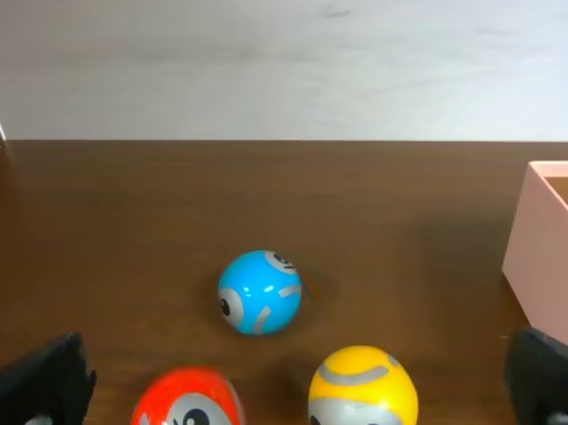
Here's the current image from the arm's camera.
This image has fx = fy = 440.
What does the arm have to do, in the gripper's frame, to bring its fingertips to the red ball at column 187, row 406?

Estimate: 54 mm to the left, 109 mm down and 72 mm forward.

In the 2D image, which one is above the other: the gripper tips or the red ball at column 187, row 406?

In the 2D image, the gripper tips are above the red ball at column 187, row 406.

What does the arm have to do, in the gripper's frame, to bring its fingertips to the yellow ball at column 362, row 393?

Estimate: 30 mm to the right, 109 mm down and 81 mm forward.

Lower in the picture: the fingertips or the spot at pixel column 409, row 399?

The spot at pixel column 409, row 399 is lower in the picture.

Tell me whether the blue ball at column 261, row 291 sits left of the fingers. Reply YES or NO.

YES

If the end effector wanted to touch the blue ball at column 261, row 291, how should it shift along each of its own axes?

The fingertips will meet the blue ball at column 261, row 291 after a gripper-frame move of 27 mm to the left, 112 mm down and 165 mm forward.

